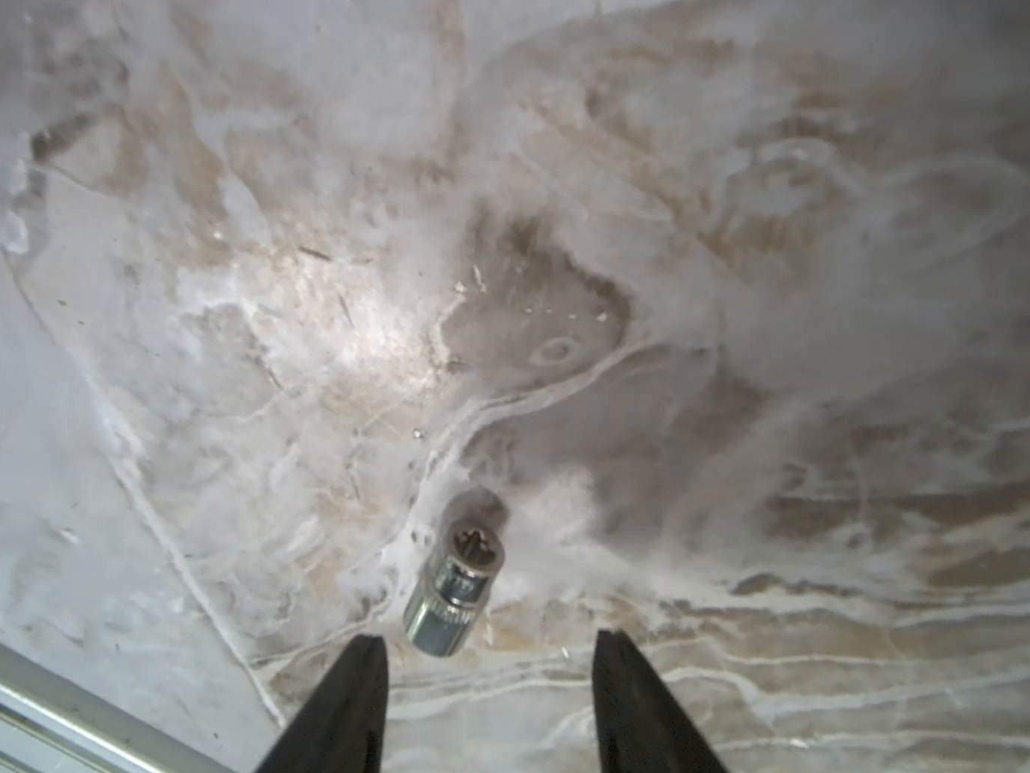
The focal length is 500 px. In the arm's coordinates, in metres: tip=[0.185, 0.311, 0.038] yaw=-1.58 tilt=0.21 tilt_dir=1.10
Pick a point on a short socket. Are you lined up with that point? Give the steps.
Short socket: at (465, 560)
Going straight down, the gripper lands at: (514, 565)
Error right in the picture ≈ -0.009 m
Error up in the picture ≈ 0.010 m
Picture right, in the arm's axes = (cos(yaw), sin(yaw)) = (cos(-1.58), sin(-1.58)) = (-0.009, -1.000)
Picture up, in the arm's axes = (-sin(yaw), cos(yaw)) = (1.000, -0.009)
Move = error right × picture right + error up × picture up = -0.009 × (-0.009, -1.000) + 0.010 × (1.000, -0.009) = (0.010, 0.009) m
New position = tip + move = (0.185, 0.311) + (0.010, 0.009) = (0.195, 0.320) m
Distance to move = √(0.010² + 0.009²) = 0.013 m
Lined up (within 0.02 m)? 0.013 < 0.02, so yes
